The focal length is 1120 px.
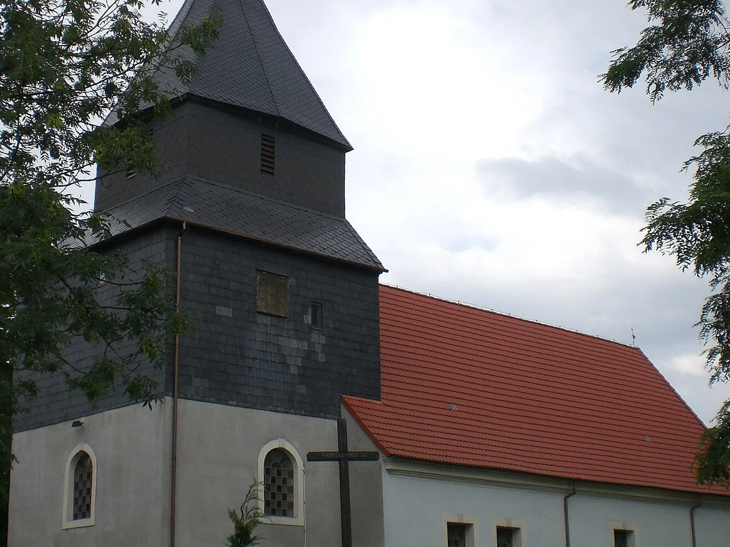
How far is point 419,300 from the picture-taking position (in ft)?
93.9

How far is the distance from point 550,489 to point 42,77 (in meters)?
16.9

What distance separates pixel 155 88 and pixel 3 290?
11.8 feet

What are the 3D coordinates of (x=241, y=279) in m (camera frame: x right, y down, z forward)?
(-2.41, 0.12, 21.92)

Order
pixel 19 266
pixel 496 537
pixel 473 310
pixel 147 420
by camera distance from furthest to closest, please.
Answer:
pixel 473 310 → pixel 496 537 → pixel 147 420 → pixel 19 266

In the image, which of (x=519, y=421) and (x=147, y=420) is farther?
(x=519, y=421)

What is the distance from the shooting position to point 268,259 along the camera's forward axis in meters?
22.5

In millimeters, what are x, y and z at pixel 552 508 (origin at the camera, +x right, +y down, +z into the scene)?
(4288, 5380, 25541)

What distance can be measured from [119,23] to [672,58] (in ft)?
24.5

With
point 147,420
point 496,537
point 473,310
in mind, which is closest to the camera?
point 147,420

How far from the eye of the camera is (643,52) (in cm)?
1563

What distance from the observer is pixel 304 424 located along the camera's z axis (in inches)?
880

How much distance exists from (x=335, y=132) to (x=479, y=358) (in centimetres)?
704

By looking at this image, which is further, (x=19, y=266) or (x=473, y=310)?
(x=473, y=310)

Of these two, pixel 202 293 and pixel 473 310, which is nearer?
pixel 202 293

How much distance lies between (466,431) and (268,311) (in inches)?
225

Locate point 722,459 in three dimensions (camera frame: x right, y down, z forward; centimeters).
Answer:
(427, 222, 1343)

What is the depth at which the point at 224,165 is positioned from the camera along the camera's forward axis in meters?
23.0

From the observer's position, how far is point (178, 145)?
22.8m

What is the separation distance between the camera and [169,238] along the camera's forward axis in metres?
21.1

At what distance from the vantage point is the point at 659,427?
31.3 metres

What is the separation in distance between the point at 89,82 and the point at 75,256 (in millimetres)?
2415

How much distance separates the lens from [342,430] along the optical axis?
21.2 metres
